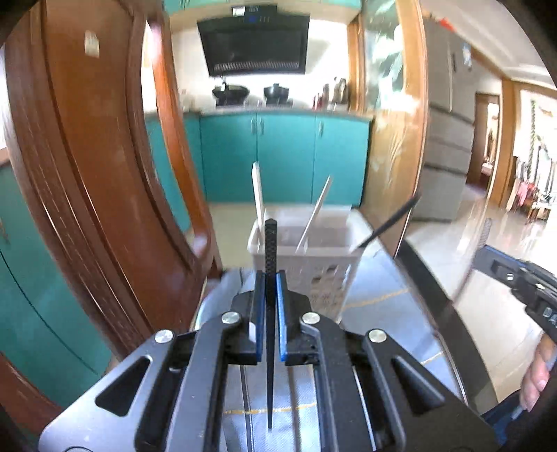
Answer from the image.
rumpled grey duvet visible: no
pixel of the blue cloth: (376, 289)
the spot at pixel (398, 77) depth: 88.4 cm
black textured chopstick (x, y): (270, 243)
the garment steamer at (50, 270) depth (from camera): can't see any garment steamer
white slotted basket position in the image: (313, 275)
